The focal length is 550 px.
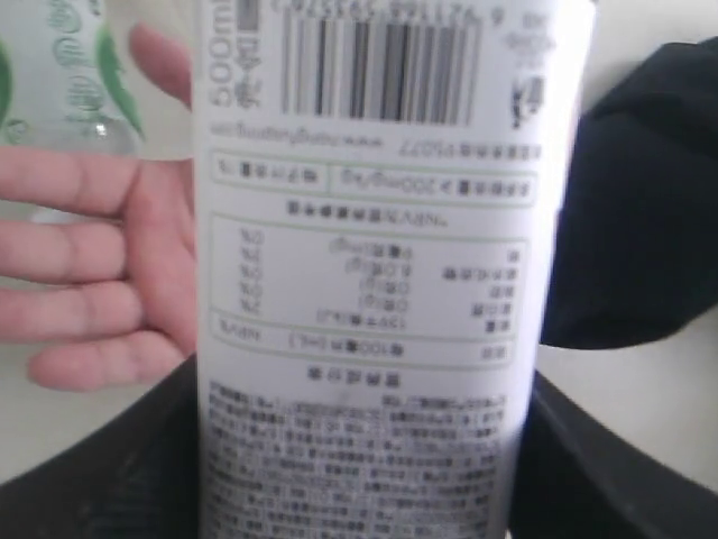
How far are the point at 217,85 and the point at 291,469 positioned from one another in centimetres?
5.6

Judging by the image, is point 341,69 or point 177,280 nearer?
point 341,69

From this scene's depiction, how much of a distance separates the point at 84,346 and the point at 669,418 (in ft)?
1.380

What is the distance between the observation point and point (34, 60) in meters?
0.216

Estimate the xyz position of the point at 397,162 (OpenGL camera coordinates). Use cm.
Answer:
(0.5, 1.0, -6.8)

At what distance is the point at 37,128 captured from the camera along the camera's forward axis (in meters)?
0.212

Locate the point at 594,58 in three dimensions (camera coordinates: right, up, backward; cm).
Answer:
(19.7, 15.4, -46.4)

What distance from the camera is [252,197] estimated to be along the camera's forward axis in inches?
2.79

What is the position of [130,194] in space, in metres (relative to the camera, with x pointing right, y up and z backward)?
(-0.082, 0.018, -0.201)

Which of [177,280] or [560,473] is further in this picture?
[177,280]

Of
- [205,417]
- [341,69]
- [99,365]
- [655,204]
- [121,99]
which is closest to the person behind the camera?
[341,69]

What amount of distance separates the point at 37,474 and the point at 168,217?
144mm

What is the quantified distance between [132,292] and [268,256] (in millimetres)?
144

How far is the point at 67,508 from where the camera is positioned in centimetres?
6.2

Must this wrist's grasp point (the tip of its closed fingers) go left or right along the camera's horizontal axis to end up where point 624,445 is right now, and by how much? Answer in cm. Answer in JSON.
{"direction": "right", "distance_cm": 3.8}

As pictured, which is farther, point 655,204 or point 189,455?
point 655,204

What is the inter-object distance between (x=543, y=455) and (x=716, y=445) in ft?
1.507

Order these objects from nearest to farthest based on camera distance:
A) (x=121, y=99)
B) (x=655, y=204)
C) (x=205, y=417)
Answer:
(x=205, y=417)
(x=121, y=99)
(x=655, y=204)

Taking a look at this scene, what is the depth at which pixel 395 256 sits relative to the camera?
2.83 inches

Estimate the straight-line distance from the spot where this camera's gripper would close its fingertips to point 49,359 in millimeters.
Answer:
116

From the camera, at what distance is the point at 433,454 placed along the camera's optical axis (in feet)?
0.263

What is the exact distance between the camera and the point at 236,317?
7.7 cm

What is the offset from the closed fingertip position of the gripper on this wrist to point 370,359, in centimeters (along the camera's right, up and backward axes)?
(0.0, 1.6, 4.3)

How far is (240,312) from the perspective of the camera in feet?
0.251

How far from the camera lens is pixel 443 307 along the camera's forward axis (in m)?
0.074

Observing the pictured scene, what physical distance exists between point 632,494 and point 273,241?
0.054 m

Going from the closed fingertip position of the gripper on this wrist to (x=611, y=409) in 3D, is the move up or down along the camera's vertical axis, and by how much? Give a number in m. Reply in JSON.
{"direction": "down", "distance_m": 0.087}
